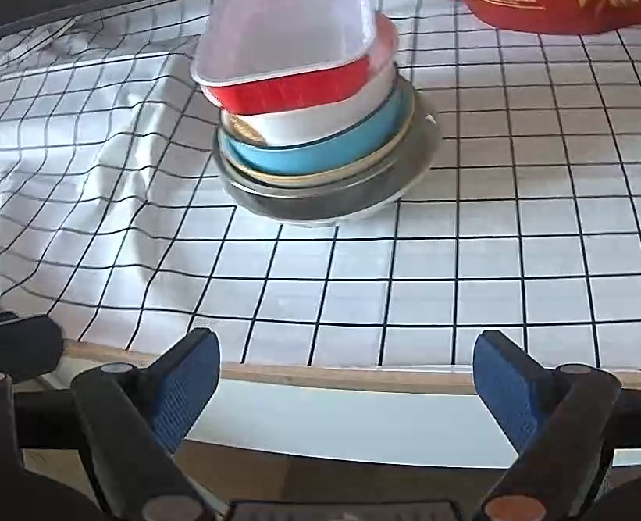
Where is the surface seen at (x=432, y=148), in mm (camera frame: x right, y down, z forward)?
(88, -87, 448)

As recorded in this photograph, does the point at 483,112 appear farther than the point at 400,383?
Yes

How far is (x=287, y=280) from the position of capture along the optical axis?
0.452m

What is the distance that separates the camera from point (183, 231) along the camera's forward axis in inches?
20.16

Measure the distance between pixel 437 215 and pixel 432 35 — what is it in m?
0.287

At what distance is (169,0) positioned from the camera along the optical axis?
76.1 centimetres

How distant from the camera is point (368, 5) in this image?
369 millimetres

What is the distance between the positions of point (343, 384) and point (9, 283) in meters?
0.326

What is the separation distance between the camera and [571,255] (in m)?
0.409

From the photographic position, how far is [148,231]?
515mm

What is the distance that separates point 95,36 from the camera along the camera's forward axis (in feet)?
2.580

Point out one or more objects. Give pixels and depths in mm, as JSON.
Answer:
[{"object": "top tray", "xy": [291, 43], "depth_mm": 418}, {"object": "blue bowl", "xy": [330, 156], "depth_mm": 409}, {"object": "white bowl", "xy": [330, 117], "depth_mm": 384}]

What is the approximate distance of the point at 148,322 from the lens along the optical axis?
448mm

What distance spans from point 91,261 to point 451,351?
0.329 metres

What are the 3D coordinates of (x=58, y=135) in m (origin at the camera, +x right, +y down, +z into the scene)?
(-0.312, -0.142, 0.632)

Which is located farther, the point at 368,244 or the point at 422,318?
the point at 368,244

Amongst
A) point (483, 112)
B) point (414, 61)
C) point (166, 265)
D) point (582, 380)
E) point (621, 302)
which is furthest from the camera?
point (414, 61)

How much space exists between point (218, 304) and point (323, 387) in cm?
11.3
